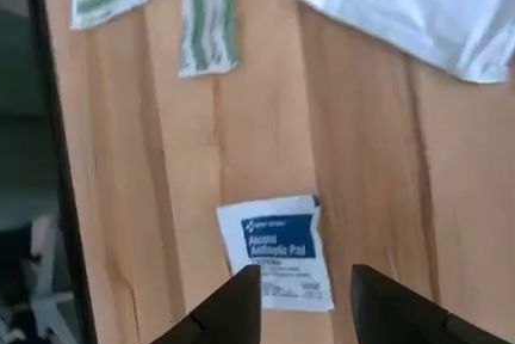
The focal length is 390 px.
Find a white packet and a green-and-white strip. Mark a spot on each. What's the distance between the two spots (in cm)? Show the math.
White packet: pixel (268, 226), depth ≈ 17.0 cm
Green-and-white strip: pixel (210, 53), depth ≈ 17.6 cm
Offset in the image plane ≈ 8.3 cm
Depth offset = 17.6 - 17.0 = 0.6 cm
Straight-line distance = sqrt(offset in the image plane^2 + depth offset^2) = sqrt(8.3^2 + 0.6^2) = 8.3 cm
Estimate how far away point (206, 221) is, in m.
0.19
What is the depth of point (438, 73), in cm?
12.7
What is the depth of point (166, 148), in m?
0.20
